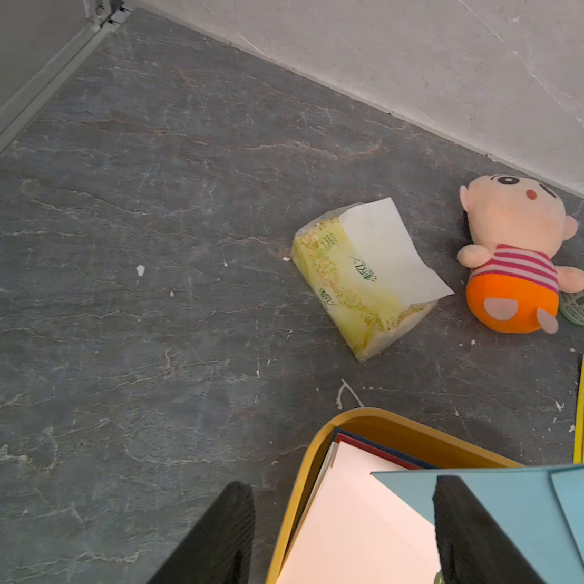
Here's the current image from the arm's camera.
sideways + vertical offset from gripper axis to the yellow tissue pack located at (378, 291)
The gripper should go 3 centimetres to the right and 5 centimetres down.
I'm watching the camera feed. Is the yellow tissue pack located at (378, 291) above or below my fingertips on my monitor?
In the picture, the yellow tissue pack located at (378, 291) is above the fingertips.
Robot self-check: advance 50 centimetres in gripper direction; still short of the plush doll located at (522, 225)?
No
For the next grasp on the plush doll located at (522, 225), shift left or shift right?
I'd say right.
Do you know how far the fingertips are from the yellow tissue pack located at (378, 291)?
Something like 23 centimetres.
